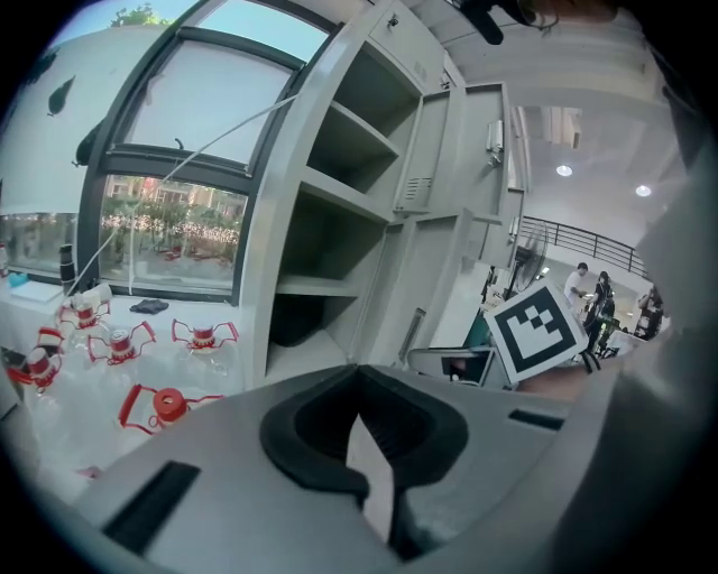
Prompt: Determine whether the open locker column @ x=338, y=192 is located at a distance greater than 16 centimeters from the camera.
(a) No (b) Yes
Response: (b) Yes

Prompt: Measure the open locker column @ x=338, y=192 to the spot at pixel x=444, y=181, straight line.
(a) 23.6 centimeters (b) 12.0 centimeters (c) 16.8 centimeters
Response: (a) 23.6 centimeters

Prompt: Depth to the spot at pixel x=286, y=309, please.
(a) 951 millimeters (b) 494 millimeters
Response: (b) 494 millimeters

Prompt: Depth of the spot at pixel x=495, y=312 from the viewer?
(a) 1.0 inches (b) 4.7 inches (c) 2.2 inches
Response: (b) 4.7 inches

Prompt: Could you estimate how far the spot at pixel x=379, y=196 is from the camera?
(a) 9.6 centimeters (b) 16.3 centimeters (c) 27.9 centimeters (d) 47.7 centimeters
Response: (d) 47.7 centimeters

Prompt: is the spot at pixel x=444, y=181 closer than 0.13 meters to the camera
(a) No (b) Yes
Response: (a) No

